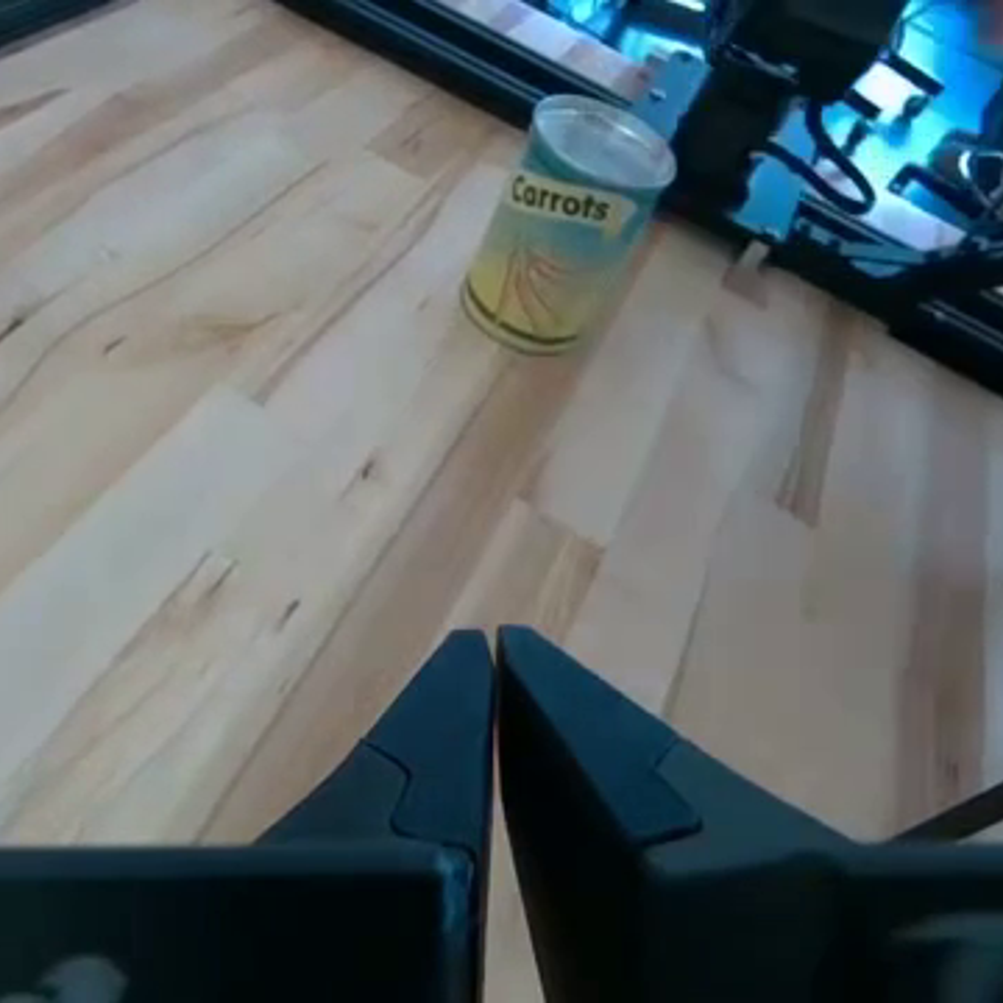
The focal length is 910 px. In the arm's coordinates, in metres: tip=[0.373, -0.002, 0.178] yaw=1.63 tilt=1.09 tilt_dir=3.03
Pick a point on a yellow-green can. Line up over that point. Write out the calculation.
Yellow-green can: pixel (586, 182)
Going straight down, the gripper lands: below the image
Gap right in the image ≈ 0.092 m
Gap up in the image ≈ 0.299 m
Image right, in the arm's axes = (cos(yaw), sin(yaw)) = (cos(1.63), sin(1.63)) = (-0.059, 0.998)
Image up, in the arm's axes = (-sin(yaw), cos(yaw)) = (-0.998, -0.059)
Move = gap right × image right + gap up × image up = 0.092 × (-0.059, 0.998) + 0.299 × (-0.998, -0.059) = (-0.304, 0.074) m
Goal = tip + move = (0.373, -0.002) + (-0.304, 0.074) = (0.069, 0.072) m
Length of the move = √((-0.304)² + 0.074²) = 0.313 m
Lined up to begin with (within 0.02 m)? 0.313 ≥ 0.02, so no
